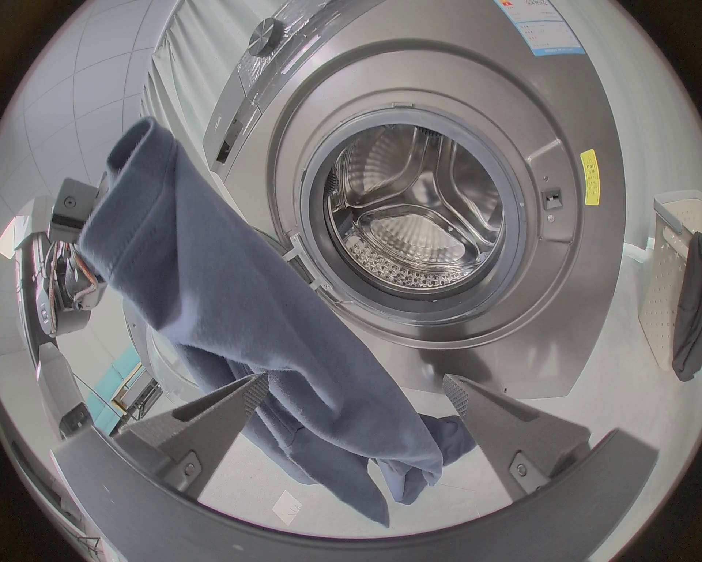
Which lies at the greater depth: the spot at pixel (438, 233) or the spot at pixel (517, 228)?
the spot at pixel (438, 233)
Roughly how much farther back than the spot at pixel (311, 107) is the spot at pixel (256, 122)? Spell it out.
three centimetres
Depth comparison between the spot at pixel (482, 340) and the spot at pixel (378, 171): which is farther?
the spot at pixel (378, 171)
